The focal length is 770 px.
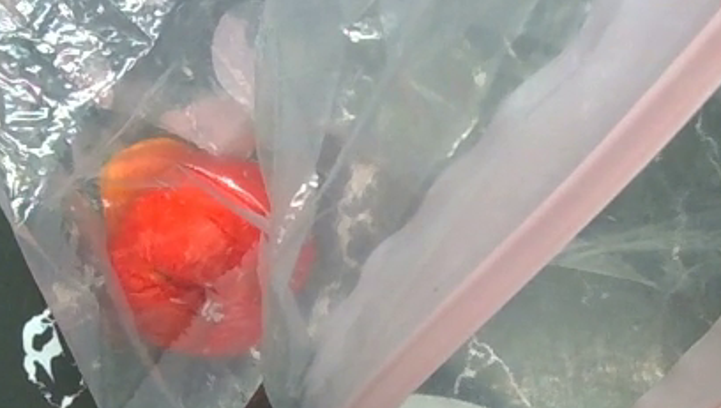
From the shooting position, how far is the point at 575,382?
0.325 metres

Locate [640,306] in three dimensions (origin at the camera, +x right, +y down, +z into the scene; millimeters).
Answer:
(117, 43, 322)

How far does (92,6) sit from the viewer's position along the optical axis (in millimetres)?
304

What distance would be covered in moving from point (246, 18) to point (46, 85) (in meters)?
0.083

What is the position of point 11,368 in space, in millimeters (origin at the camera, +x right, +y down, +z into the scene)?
(-142, 66, 298)

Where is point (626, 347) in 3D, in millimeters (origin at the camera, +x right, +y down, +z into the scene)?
(112, 61, 323)

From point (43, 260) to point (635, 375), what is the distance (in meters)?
0.249

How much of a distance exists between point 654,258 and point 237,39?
192mm

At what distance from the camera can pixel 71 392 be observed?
0.299 metres

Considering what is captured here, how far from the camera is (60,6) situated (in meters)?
0.303

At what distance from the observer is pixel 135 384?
30.1 centimetres

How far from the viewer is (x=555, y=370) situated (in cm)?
32.4

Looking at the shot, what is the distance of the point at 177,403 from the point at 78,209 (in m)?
0.087

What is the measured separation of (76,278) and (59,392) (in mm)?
48

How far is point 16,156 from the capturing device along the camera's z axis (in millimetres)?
298

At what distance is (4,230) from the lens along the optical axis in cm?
29.9

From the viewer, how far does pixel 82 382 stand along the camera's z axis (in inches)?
11.80
